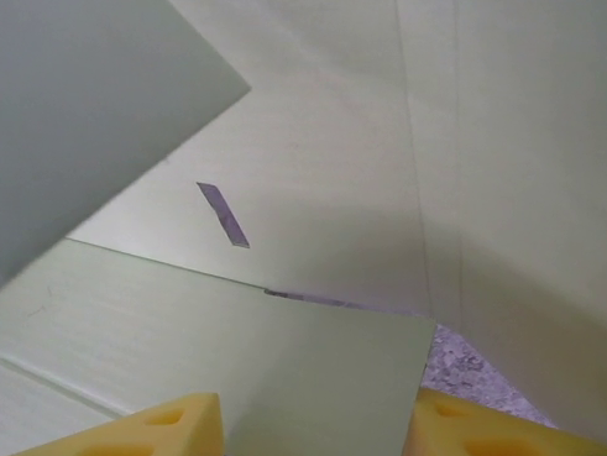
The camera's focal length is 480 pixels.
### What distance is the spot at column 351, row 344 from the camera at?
0.106 meters

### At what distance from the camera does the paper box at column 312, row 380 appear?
0.104 meters

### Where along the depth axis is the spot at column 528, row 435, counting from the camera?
0.071 meters

